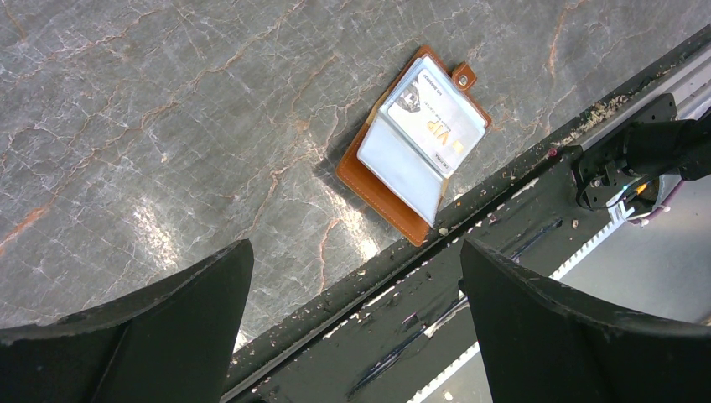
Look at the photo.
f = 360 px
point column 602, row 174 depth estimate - 42.7 cm
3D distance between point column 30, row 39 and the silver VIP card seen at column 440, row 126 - 30.5 cm
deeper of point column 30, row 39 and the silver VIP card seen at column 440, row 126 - the silver VIP card seen at column 440, row 126
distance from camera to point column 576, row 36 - 41.2 cm
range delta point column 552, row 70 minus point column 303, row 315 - 8.4 cm
